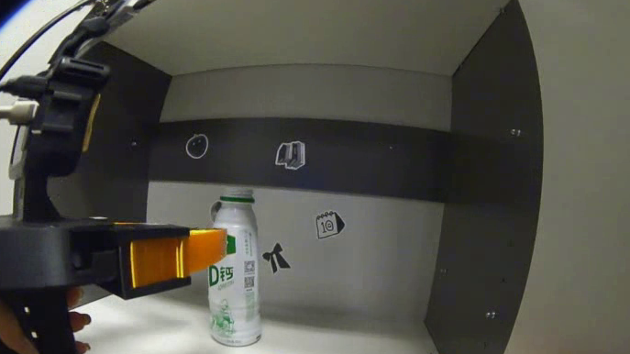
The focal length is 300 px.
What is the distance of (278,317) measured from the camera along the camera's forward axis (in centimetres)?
37.3

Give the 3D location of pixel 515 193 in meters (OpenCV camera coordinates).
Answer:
(0.143, 0.007, 0.175)

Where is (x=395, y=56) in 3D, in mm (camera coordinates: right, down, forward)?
(104, -198, 372)

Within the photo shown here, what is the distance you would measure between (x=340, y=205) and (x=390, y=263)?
113mm

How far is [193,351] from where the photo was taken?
9.85 inches

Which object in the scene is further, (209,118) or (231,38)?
(209,118)

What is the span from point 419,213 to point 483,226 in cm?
14.6

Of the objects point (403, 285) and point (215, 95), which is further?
point (215, 95)

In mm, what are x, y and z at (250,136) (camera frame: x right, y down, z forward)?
(-96, -71, 429)

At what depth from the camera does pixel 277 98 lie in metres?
0.430

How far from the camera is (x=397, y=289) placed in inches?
14.47

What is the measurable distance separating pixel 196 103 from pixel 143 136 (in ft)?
0.361

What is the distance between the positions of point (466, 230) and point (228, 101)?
0.398 meters

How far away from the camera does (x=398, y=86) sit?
40.1cm

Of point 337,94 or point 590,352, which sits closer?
point 590,352

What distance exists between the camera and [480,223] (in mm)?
237

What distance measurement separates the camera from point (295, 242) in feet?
1.311

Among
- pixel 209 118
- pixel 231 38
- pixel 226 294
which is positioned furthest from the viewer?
pixel 209 118

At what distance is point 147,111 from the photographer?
0.439 meters

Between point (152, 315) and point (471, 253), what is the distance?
0.414m

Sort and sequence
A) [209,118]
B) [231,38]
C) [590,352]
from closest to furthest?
[590,352], [231,38], [209,118]

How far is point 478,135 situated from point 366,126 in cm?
16.4

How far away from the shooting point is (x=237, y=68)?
0.454 m
